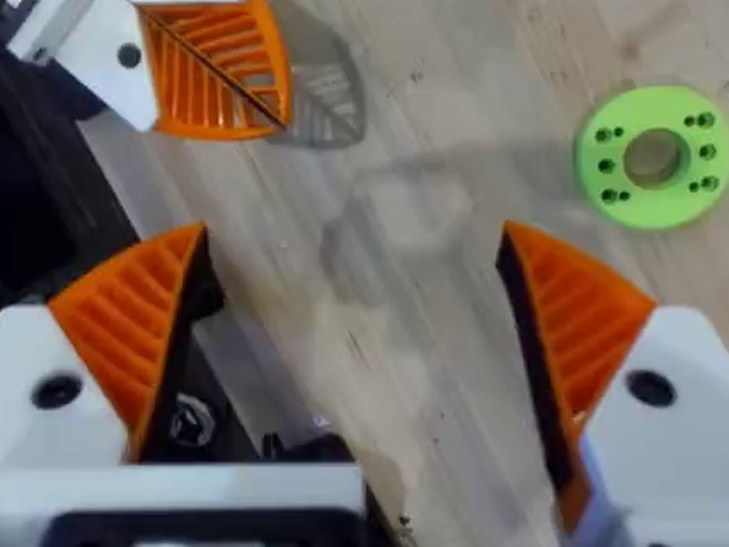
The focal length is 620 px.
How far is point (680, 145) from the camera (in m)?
0.385
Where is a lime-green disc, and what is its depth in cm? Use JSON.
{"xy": [660, 120], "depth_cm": 37.4}
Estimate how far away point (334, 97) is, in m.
0.431
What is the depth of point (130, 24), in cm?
26.3
